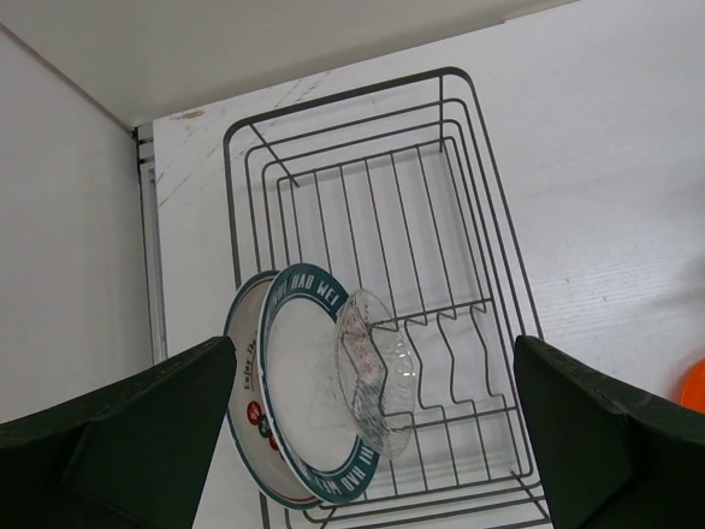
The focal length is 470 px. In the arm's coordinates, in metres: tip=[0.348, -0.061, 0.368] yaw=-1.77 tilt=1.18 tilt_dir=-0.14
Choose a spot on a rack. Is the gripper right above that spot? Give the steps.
Rack: pixel (369, 183)
Going straight down, the gripper lands at: (432, 405)
Gap right in the picture: about -0.063 m
Gap up in the picture: about 0.253 m
Picture right, in the arm's axes = (cos(yaw), sin(yaw)) = (cos(-1.77), sin(-1.77)) = (-0.198, -0.980)
Picture up, in the arm's axes = (-sin(yaw), cos(yaw)) = (0.980, -0.198)
Move = gap right * picture right + gap up * picture up = -0.063 * (-0.198, -0.980) + 0.253 * (0.980, -0.198) = (0.260, 0.012) m
Goal = tip + move = (0.348, -0.061) + (0.260, 0.012) = (0.608, -0.049) m
Distance to move = sqrt(0.260^2 + 0.012^2) = 0.260 m
Lined up (within 0.02 m)? 0.260 >= 0.02, so no
